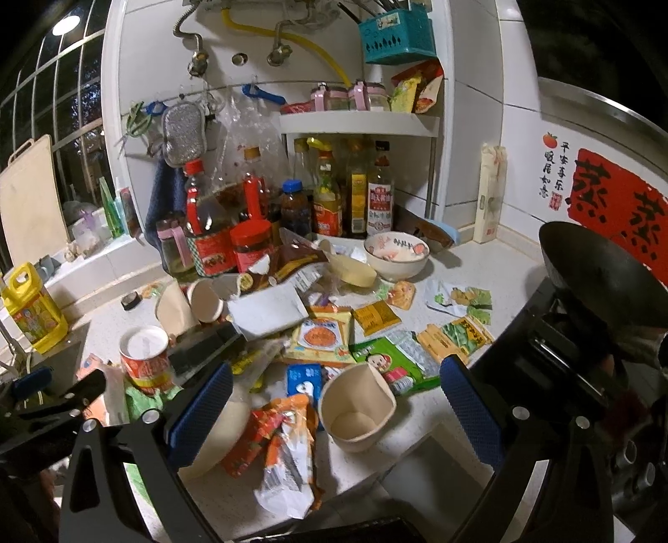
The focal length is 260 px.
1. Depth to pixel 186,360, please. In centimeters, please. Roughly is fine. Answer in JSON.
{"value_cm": 24}
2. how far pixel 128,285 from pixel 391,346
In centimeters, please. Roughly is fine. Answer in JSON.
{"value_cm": 61}
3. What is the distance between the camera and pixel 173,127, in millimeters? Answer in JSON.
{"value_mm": 355}
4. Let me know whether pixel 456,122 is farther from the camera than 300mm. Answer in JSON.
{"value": true}
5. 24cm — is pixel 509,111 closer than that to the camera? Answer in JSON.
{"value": false}
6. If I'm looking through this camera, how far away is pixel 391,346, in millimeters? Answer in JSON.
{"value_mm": 330}
